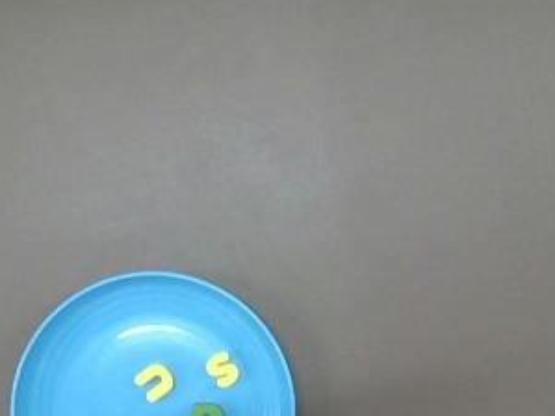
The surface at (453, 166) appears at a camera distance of 54 cm.
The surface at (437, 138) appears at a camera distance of 54 cm.
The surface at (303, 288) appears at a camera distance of 52 cm.
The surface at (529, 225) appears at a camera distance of 54 cm.
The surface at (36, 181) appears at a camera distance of 52 cm.
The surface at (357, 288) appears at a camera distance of 53 cm.
